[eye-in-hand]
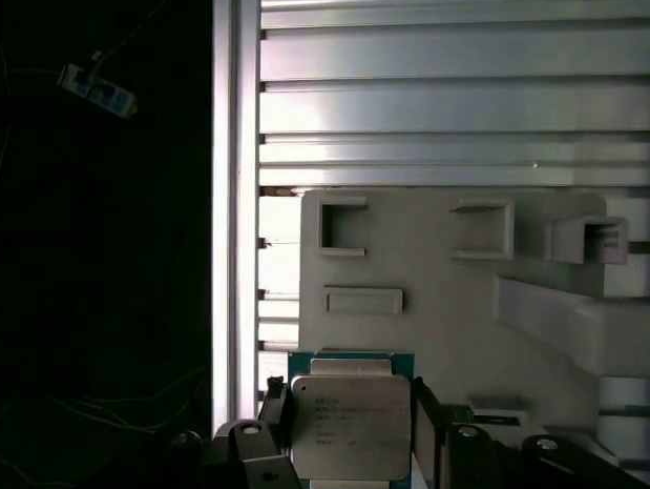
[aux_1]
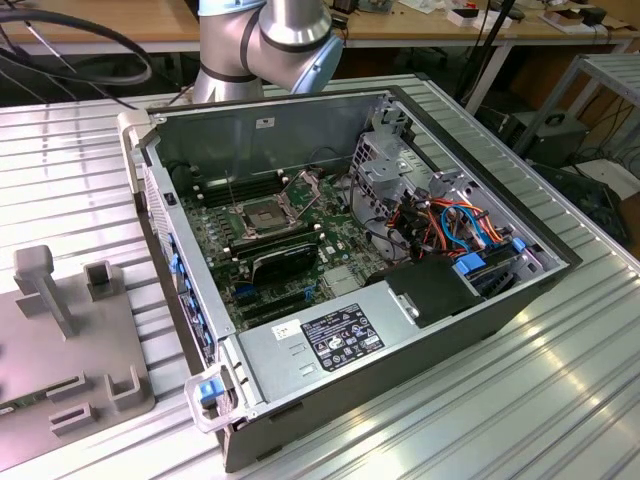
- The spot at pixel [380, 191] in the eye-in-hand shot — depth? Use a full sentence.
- The spot at pixel [380, 191] in the eye-in-hand shot appears at a camera distance of 307 mm.
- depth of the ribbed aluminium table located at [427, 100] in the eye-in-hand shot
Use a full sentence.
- Seen from the camera, the ribbed aluminium table located at [427, 100] in the eye-in-hand shot lies at a depth of 309 mm.
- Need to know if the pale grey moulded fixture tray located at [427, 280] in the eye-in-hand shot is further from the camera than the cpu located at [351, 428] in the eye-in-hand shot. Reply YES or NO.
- YES.
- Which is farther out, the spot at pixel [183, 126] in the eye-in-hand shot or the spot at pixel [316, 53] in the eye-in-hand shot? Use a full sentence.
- Of the spot at pixel [183, 126] in the eye-in-hand shot and the spot at pixel [316, 53] in the eye-in-hand shot, the camera is farther from the spot at pixel [183, 126] in the eye-in-hand shot.
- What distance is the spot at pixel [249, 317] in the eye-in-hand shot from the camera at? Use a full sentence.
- In camera coordinates, the spot at pixel [249, 317] in the eye-in-hand shot has a depth of 321 mm.
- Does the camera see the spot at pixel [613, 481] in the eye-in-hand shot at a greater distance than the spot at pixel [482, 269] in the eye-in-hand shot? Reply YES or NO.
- NO.
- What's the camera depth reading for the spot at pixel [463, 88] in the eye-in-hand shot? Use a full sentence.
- Measured from the camera, the spot at pixel [463, 88] in the eye-in-hand shot is 307 mm away.
